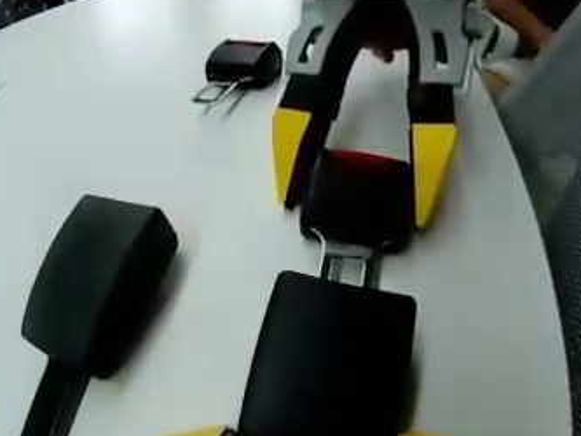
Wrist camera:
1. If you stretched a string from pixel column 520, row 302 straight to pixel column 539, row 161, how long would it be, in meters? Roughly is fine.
0.13
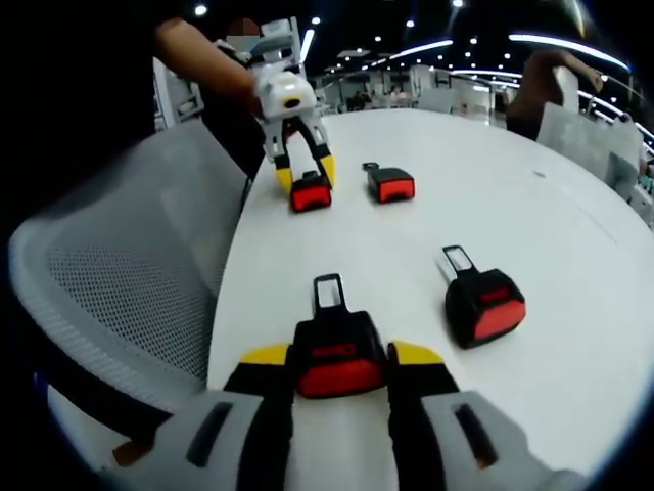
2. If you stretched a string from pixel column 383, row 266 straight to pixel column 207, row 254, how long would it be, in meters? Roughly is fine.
0.20
